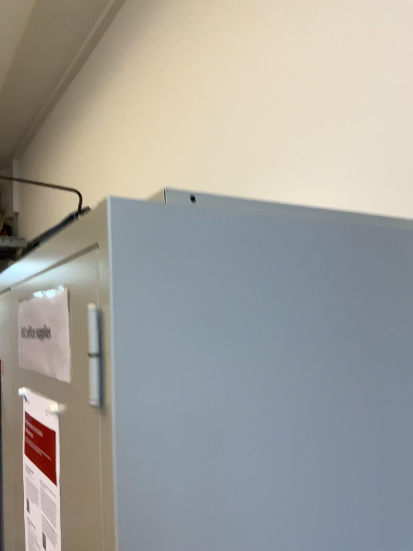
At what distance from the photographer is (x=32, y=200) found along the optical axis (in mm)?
2994

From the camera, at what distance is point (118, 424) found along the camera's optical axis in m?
0.41

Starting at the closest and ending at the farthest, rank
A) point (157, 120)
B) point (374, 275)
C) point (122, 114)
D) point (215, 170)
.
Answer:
point (374, 275) < point (215, 170) < point (157, 120) < point (122, 114)

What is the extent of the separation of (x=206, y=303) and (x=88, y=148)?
183 centimetres

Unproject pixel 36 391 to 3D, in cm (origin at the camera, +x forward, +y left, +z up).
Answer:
(64, 23, -17)

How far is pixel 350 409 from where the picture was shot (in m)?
0.55

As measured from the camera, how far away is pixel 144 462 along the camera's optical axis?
0.41 metres

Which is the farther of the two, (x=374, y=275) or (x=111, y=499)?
(x=374, y=275)

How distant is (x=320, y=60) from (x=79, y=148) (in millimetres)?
1561

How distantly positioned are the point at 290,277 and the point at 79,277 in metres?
0.23

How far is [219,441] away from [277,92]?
2.64ft

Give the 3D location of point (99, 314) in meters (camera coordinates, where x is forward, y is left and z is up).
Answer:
(0.47, 0.11, -0.05)

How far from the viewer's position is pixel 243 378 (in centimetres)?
47

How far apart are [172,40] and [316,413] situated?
4.24 ft

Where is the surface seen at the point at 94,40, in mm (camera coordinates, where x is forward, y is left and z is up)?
(2045, 491, 1011)

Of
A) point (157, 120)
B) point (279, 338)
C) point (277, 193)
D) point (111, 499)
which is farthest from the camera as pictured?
point (157, 120)

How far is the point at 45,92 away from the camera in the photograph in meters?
2.55

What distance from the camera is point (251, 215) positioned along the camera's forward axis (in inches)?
20.1

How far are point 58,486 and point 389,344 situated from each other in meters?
0.45

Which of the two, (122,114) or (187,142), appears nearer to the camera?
(187,142)

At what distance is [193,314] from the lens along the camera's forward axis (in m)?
0.45

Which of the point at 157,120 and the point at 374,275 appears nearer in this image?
the point at 374,275

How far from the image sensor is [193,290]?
0.46m
